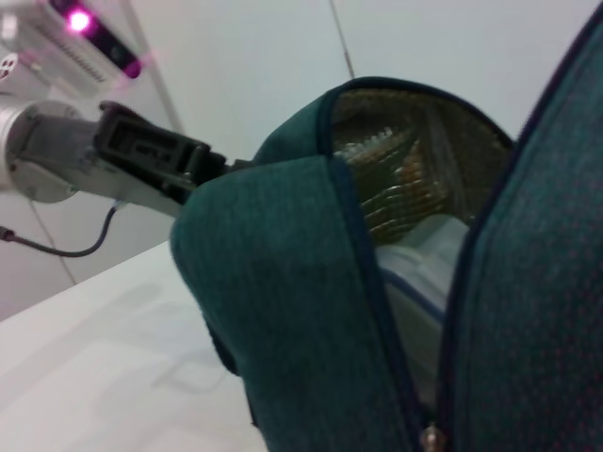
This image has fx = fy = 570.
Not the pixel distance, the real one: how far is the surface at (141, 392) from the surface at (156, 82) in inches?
They're about 34.7 inches apart.

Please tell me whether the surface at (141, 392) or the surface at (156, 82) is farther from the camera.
My answer is the surface at (156, 82).

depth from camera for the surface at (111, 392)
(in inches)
18.9 inches, roughly.

